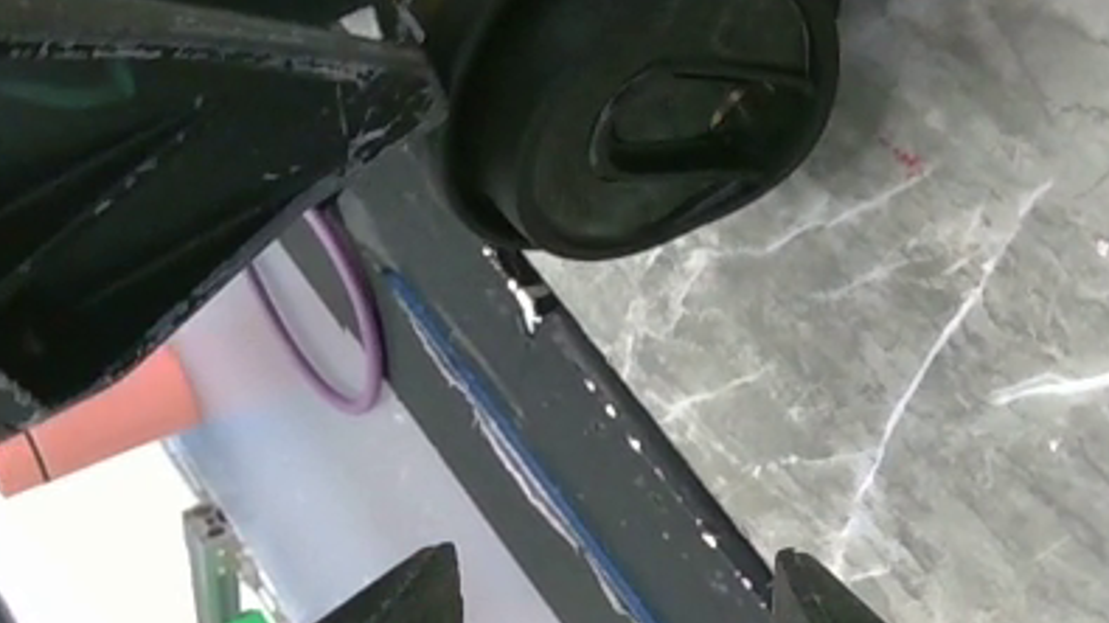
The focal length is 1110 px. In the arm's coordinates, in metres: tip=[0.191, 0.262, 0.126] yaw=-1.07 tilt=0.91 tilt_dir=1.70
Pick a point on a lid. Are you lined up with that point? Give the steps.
Lid: pixel (649, 88)
Going straight down, the gripper lands at: (1088, 322)
Offset right in the image: about -0.057 m
Offset up in the image: about 0.043 m
Image right, in the arm's axes = (cos(yaw), sin(yaw)) = (cos(-1.07), sin(-1.07)) = (0.480, -0.877)
Image up, in the arm's axes = (-sin(yaw), cos(yaw)) = (0.877, 0.480)
Move = offset right * image right + offset up * image up = -0.057 * (0.480, -0.877) + 0.043 * (0.877, 0.480) = (0.010, 0.071) m
Target = tip + move = (0.191, 0.262) + (0.010, 0.071) = (0.201, 0.333) m
Distance to move = sqrt(0.010^2 + 0.071^2) = 0.072 m
Lined up (within 0.02 m)? 0.072 >= 0.02, so no
